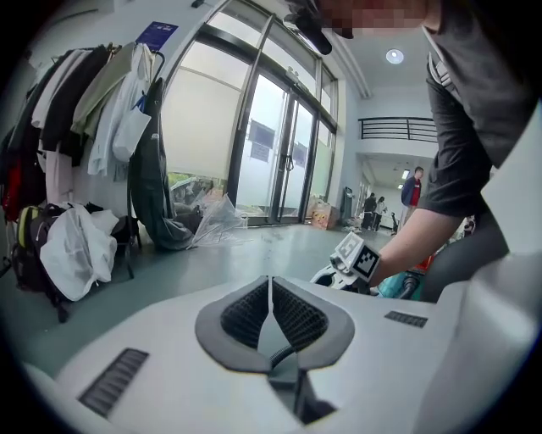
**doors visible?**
Yes.

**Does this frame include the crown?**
No.

